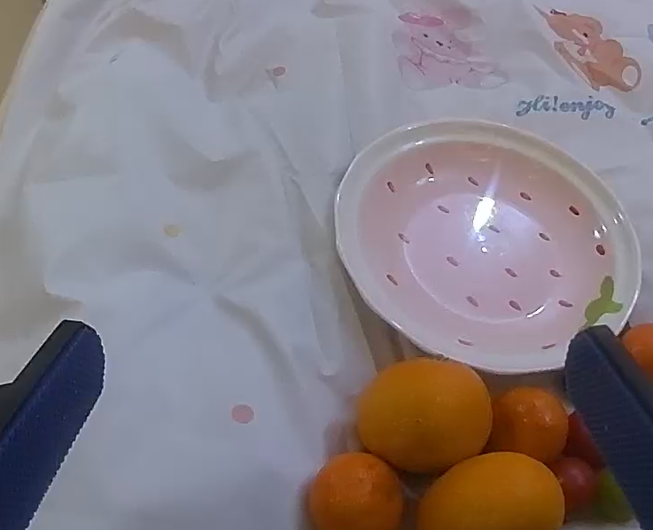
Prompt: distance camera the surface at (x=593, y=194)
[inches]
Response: Approx. 13.7 in.

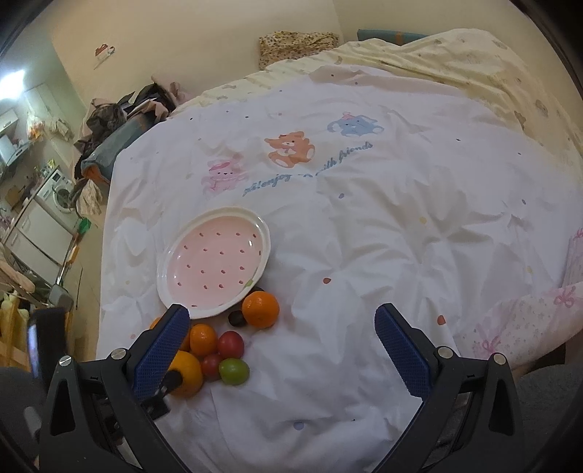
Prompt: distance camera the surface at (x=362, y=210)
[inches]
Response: Approx. 11.9 in.

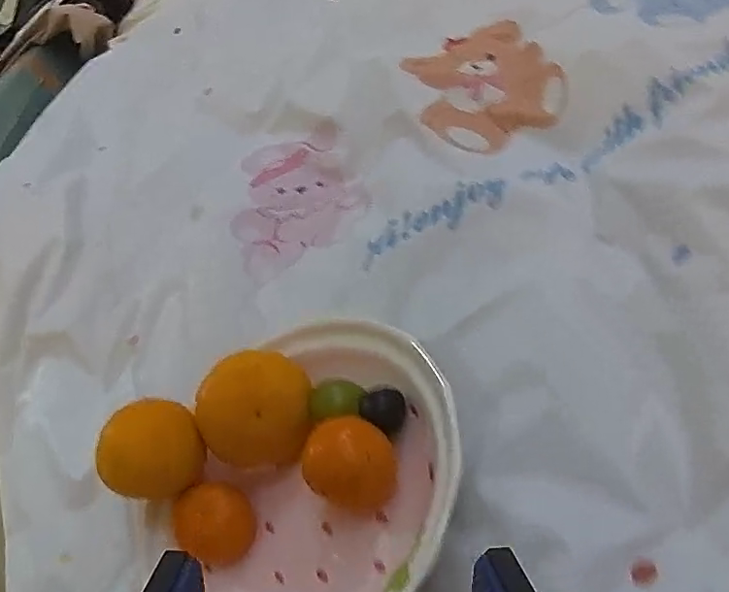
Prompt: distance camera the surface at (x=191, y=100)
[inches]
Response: Approx. 24.0 in.

